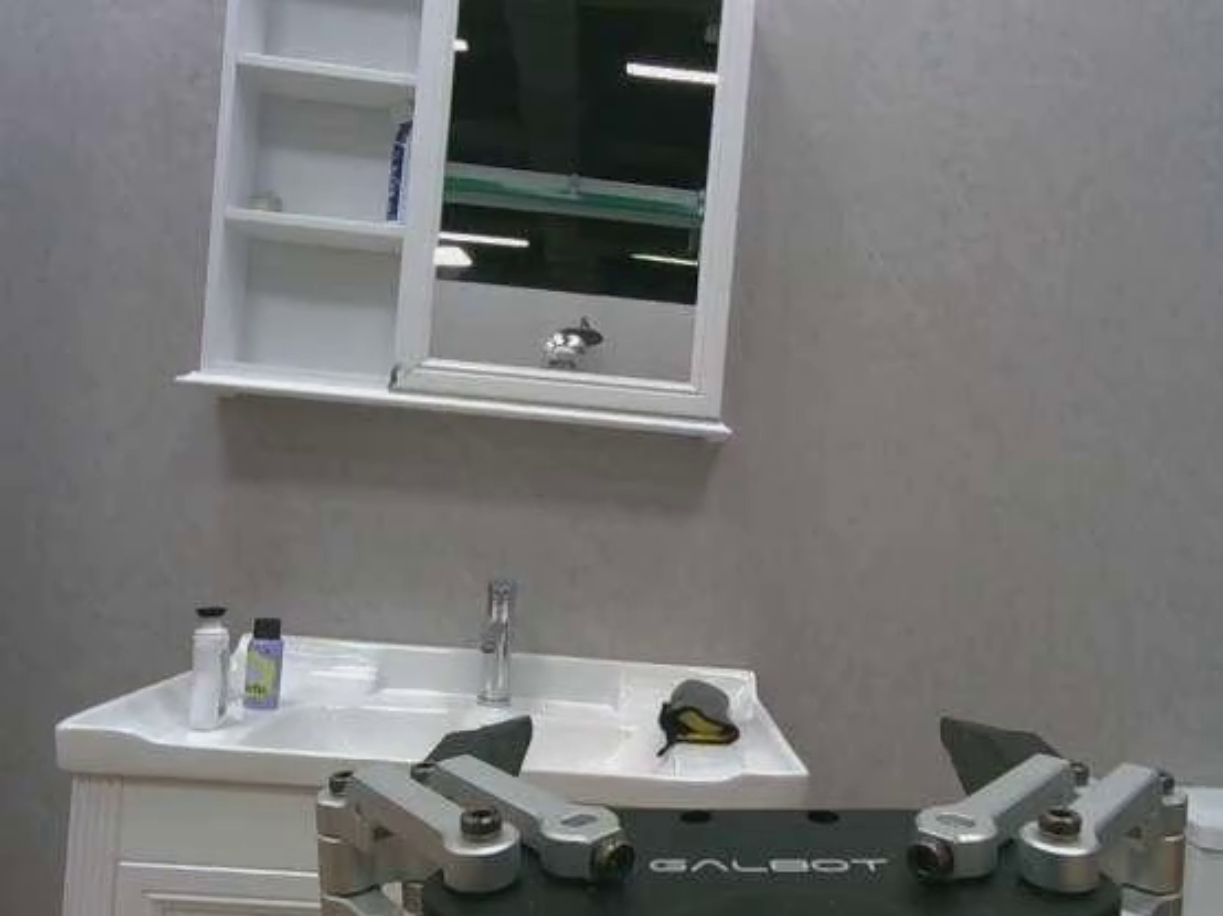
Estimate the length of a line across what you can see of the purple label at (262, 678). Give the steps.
True span ≈ 9.3 cm
Endpoints: (260, 710), (265, 641)
Apparent span = √((265 - 260)² + (710 - 641)²) = 69 px
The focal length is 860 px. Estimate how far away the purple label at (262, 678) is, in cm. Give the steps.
Distance = focal length × true span / apparent span = 860 × 9.3 / 69 = 115.9 cm
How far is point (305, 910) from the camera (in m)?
0.91
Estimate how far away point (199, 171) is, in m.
1.33
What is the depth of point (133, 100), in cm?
131.6
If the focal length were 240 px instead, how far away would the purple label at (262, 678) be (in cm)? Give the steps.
Distance = focal length × true span / apparent span = 240 × 9.3 / 69 = 32.3 cm
